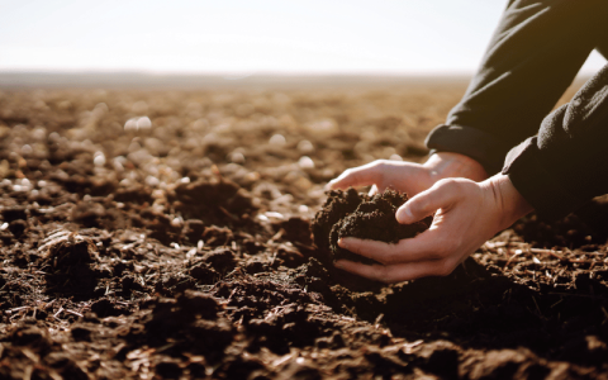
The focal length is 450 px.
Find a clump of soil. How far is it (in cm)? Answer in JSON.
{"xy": [361, 221], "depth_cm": 43.0}
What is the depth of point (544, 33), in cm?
49.6
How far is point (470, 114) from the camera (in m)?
0.53
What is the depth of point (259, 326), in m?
0.36
